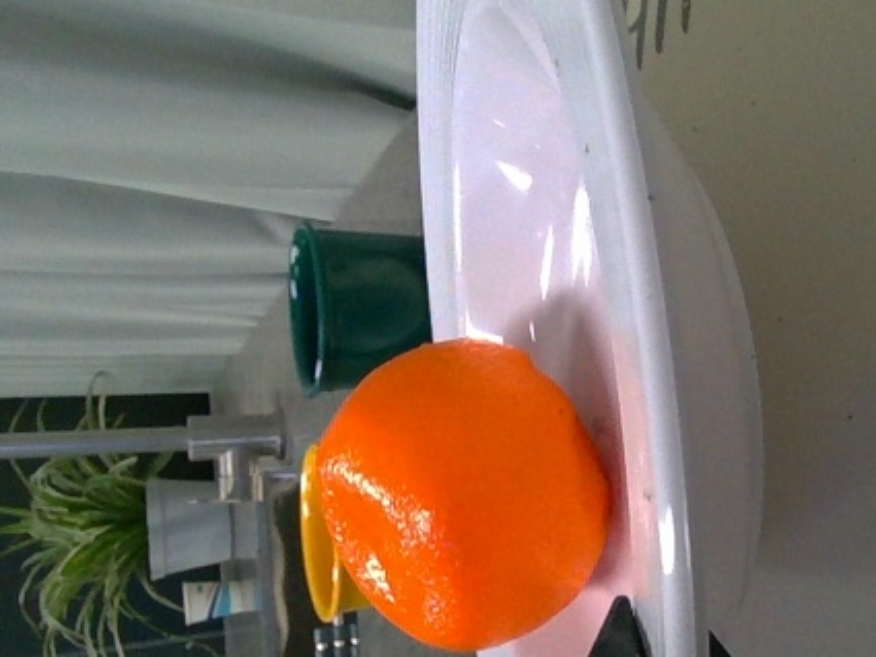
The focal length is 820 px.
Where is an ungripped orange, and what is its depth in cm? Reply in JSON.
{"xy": [464, 487], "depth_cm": 14.2}
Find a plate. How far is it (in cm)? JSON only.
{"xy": [574, 239], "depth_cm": 17.0}
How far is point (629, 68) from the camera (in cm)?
6.8
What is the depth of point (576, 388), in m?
0.18
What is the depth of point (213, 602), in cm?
133.4
